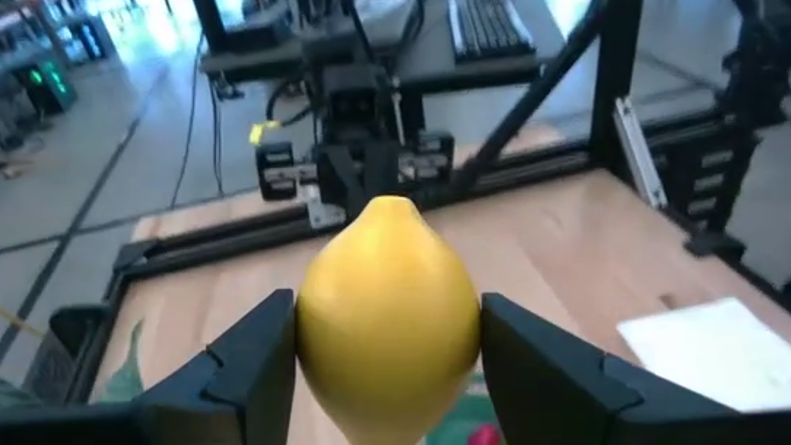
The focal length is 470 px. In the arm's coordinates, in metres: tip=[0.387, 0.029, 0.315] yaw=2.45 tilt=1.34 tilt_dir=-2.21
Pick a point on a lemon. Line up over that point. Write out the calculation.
Lemon: at (391, 324)
Spot straight below the gripper: (399, 319)
Offset right in the image ≈ -0.001 m
Offset up in the image ≈ -0.014 m
Image right, in the arm's axes = (cos(yaw), sin(yaw)) = (cos(2.45), sin(2.45)) = (-0.770, 0.638)
Image up, in the arm's axes = (-sin(yaw), cos(yaw)) = (-0.638, -0.770)
Move = offset right · image right + offset up · image up = -0.001 · (-0.770, 0.638) + (-0.014) · (-0.638, -0.770) = (0.010, 0.010) m
New position = tip + move = (0.387, 0.029) + (0.010, 0.010) = (0.397, 0.039) m
Distance to move = √(0.010² + 0.010²) = 0.014 m
Lined up to begin with (within 0.02 m)? 0.014 < 0.02, so yes
